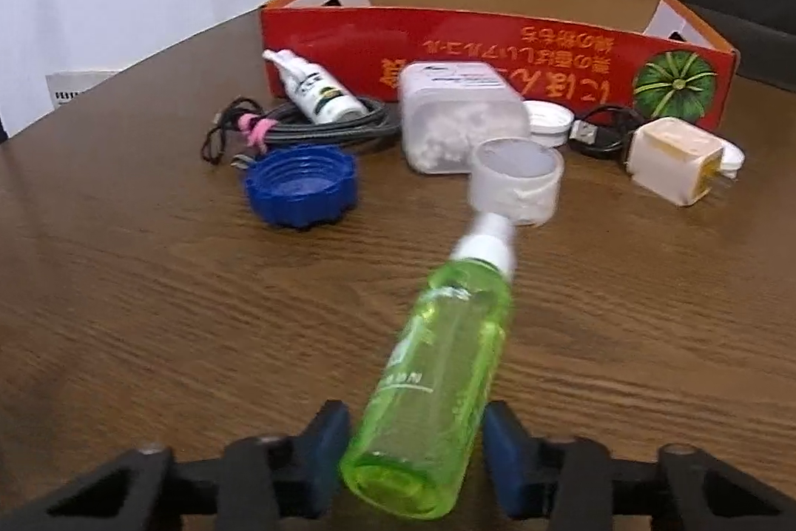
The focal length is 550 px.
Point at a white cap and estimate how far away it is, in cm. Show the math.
Location: (519, 179)
Edge pixels: (469, 179), (559, 184)
Size in the image = sqrt((559 - 469)**2 + (184 - 179)**2) = 90 px
Physical size ~ 4.3 cm
Distance = focal length * physical size / size in the image = 550 * 4.3 / 90 = 26.3 cm
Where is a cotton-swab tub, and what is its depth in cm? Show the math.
Location: (460, 124)
Edge pixels: (400, 118), (528, 118)
Size in the image = 528 - 400 = 128 px
Physical size ~ 6.8 cm
Distance = focal length * physical size / size in the image = 550 * 6.8 / 128 = 29.2 cm
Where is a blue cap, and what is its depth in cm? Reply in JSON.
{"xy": [301, 186], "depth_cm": 25.9}
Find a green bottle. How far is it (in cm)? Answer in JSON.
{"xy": [438, 379], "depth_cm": 12.9}
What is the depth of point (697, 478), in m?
0.077
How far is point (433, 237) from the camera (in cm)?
25.0
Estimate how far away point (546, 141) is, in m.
0.322
